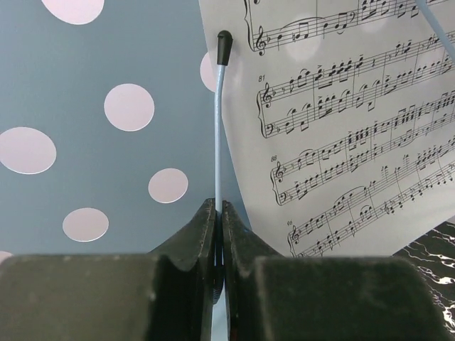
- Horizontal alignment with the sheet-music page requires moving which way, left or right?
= right
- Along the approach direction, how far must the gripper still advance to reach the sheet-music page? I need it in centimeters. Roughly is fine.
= 5
